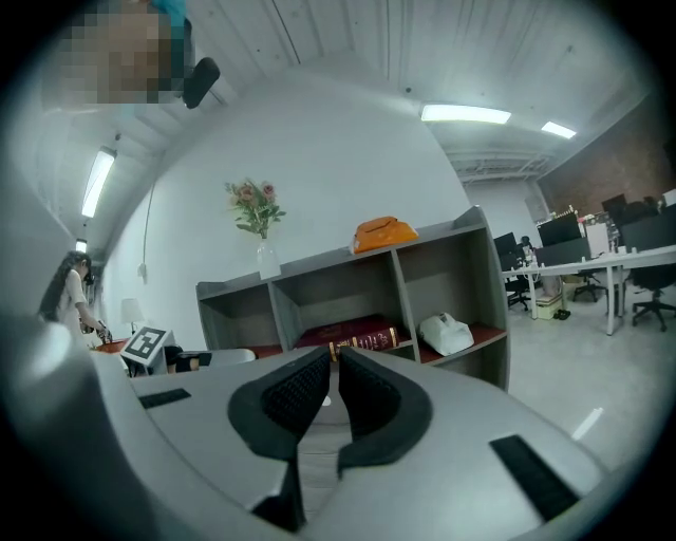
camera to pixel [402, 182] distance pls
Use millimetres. 487 millimeters
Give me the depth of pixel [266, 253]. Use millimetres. 460 millimeters
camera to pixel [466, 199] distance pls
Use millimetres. 443 millimeters
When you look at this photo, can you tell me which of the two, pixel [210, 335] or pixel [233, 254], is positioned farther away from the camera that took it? pixel [233, 254]
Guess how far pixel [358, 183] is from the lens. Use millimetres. 514 millimeters
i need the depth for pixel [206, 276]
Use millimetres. 611 millimeters
